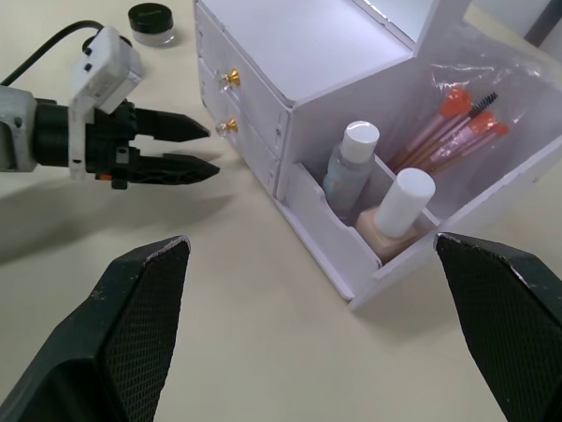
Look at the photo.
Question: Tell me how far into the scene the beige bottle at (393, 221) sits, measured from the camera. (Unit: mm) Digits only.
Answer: 238

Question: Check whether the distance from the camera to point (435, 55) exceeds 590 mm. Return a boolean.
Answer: False

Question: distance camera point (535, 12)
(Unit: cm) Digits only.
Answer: 63.2

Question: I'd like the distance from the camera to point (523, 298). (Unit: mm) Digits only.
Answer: 67

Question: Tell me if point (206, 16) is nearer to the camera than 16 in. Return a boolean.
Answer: True

